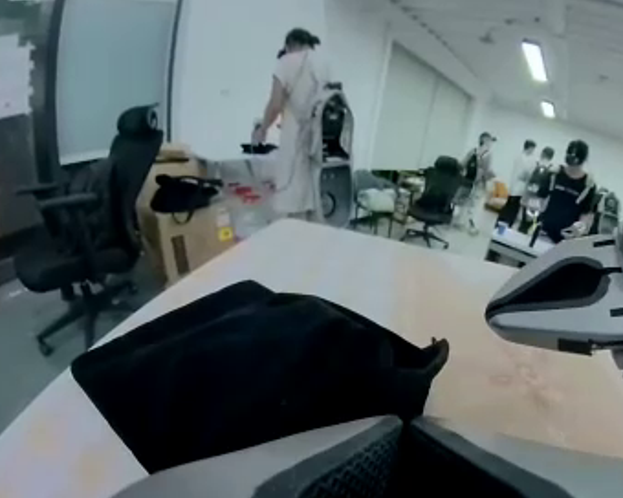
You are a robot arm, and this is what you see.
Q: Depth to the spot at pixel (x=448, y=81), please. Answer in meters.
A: Roughly 4.26 metres.
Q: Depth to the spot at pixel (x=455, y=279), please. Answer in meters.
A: Roughly 0.45 metres.
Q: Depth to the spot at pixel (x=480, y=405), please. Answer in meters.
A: Roughly 0.21 metres.
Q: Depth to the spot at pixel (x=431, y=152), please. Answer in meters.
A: Roughly 4.82 metres.
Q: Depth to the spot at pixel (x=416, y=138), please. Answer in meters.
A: Roughly 4.34 metres.
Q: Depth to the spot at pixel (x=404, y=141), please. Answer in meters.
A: Roughly 4.16 metres.
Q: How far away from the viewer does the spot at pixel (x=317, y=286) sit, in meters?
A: Roughly 0.41 metres.
